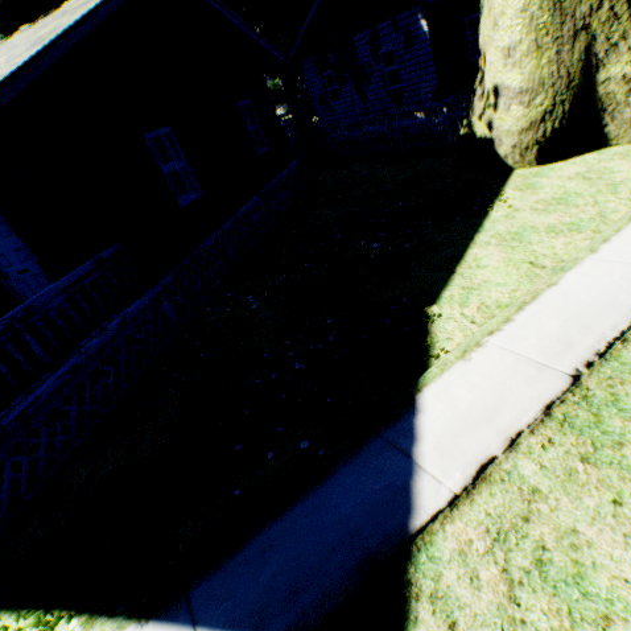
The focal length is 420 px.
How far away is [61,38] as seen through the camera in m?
6.77

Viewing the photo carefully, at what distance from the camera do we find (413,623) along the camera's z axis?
282 centimetres

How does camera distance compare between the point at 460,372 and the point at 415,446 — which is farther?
the point at 460,372

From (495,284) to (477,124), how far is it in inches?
269

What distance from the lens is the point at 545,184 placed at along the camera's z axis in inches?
341

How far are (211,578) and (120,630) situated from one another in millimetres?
804

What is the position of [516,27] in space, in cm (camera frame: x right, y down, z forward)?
(436, -620, 879)

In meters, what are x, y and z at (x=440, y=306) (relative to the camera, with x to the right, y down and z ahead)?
(1.88, -0.12, 6.17)

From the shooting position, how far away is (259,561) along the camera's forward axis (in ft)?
12.1

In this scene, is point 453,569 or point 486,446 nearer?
point 453,569

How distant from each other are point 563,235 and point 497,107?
4.99 m

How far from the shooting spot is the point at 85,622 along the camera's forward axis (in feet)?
13.0

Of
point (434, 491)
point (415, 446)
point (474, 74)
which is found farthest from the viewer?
point (474, 74)

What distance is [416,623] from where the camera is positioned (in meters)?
2.82

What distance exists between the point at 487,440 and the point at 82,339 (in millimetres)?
6680

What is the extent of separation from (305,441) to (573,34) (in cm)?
976

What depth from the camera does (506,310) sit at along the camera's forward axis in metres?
5.33

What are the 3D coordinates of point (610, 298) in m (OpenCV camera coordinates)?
(3.55, -0.19, 4.79)

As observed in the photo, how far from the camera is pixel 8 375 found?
5.86 metres

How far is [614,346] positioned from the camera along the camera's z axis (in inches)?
164

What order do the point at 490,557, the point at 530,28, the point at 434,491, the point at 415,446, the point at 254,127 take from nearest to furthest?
the point at 490,557
the point at 434,491
the point at 415,446
the point at 530,28
the point at 254,127

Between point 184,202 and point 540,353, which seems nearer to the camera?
point 540,353

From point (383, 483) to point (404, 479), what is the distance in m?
0.20
